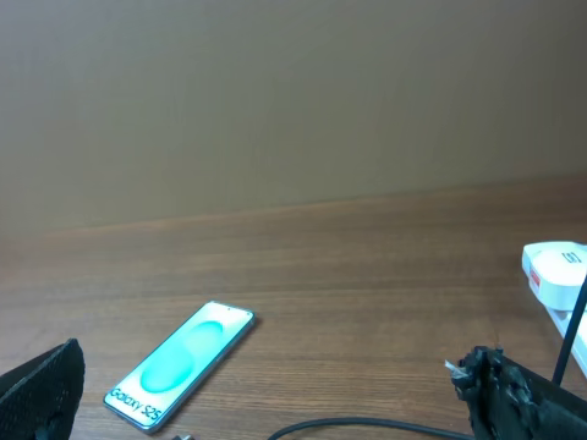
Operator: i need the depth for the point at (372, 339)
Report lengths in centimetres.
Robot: 34.9 centimetres
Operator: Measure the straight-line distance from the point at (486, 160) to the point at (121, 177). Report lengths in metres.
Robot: 0.582 metres
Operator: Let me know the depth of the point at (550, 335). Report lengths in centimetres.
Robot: 32.0 centimetres
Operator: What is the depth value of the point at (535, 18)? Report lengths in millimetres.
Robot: 488 millimetres
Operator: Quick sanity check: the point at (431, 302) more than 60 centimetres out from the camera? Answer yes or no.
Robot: no
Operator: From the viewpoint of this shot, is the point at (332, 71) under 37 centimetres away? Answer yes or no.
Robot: no
